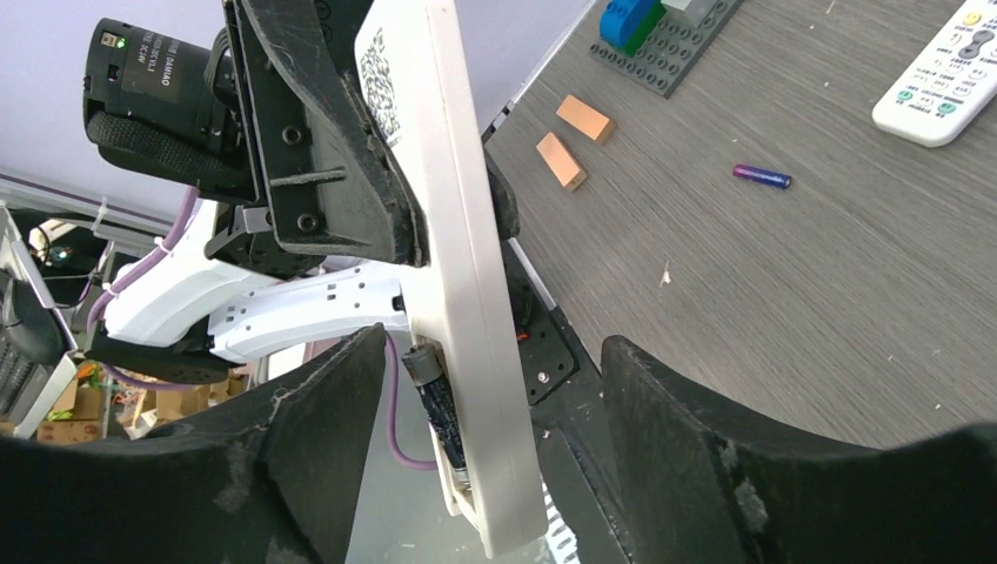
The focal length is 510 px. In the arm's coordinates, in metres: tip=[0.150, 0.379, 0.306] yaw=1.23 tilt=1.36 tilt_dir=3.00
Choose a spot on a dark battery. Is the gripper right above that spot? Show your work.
Dark battery: at (437, 405)
Where the gripper would land: (490, 341)
Gap right in the picture: about -0.010 m
Gap up in the picture: about -0.019 m
Picture right, in the arm's axes = (cos(yaw), sin(yaw)) = (cos(1.23), sin(1.23)) = (0.334, 0.942)
Picture up, in the arm's axes = (-sin(yaw), cos(yaw)) = (-0.942, 0.334)
Move = gap right * picture right + gap up * picture up = -0.010 * (0.334, 0.942) + (-0.019) * (-0.942, 0.334) = (0.015, -0.016) m
Goal = tip + move = (0.150, 0.379) + (0.015, -0.016) = (0.165, 0.363) m
Distance to move = sqrt(0.015^2 + (-0.016)^2) = 0.022 m
Lined up (within 0.02 m)? 0.022 >= 0.02, so no
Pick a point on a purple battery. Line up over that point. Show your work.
Purple battery: at (762, 176)
Where the gripper would land: (490, 341)
Gap right in the picture: about 0.021 m
Gap up in the picture: about 0.187 m
Picture right, in the arm's axes = (cos(yaw), sin(yaw)) = (cos(1.23), sin(1.23)) = (0.334, 0.942)
Picture up, in the arm's axes = (-sin(yaw), cos(yaw)) = (-0.942, 0.334)
Move = gap right * picture right + gap up * picture up = 0.021 * (0.334, 0.942) + 0.187 * (-0.942, 0.334) = (-0.169, 0.082) m
Goal = tip + move = (0.150, 0.379) + (-0.169, 0.082) = (-0.019, 0.461) m
Distance to move = sqrt((-0.169)^2 + 0.082^2) = 0.188 m
Lined up to begin with (within 0.02 m)? 0.188 >= 0.02, so no
